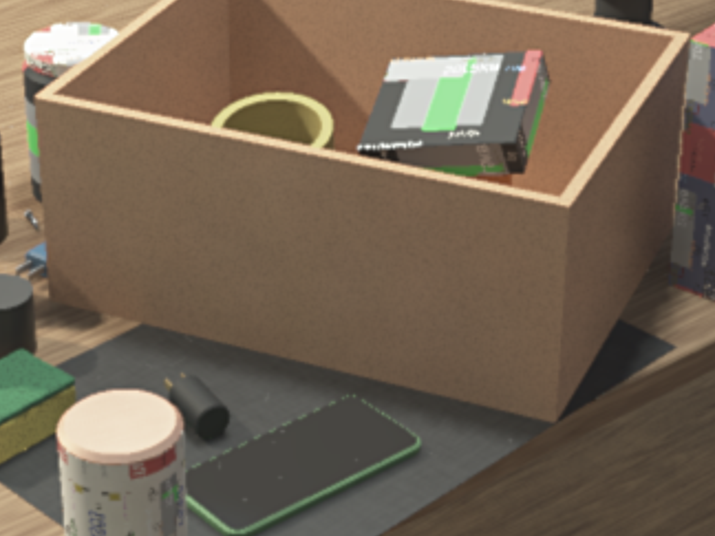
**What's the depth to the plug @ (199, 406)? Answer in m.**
1.38 m

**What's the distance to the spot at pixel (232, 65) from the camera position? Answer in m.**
1.74 m

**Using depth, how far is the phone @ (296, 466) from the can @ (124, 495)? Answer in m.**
0.18 m

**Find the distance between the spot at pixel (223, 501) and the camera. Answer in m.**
1.32 m

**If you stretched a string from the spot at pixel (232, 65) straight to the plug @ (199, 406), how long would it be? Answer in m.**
0.44 m

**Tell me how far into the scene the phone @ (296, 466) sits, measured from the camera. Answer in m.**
1.35 m

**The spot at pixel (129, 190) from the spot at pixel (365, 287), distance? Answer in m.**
0.19 m

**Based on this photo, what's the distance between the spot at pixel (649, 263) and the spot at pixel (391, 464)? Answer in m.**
0.34 m

